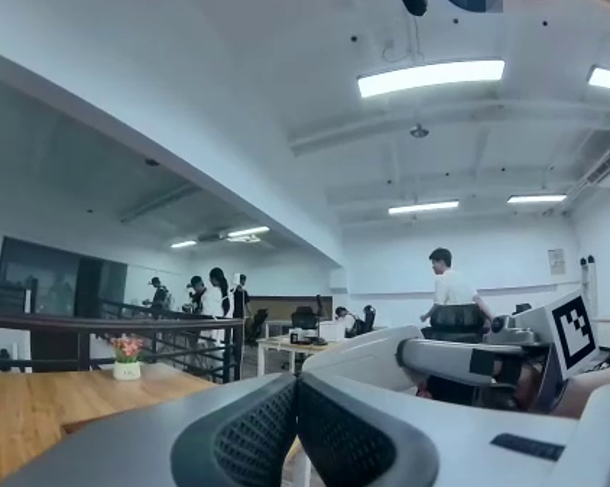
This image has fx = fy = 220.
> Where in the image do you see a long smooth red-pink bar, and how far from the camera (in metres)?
not in this picture
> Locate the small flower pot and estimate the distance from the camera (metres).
x=126, y=353, 0.74 m
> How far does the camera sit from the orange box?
no orange box in this image
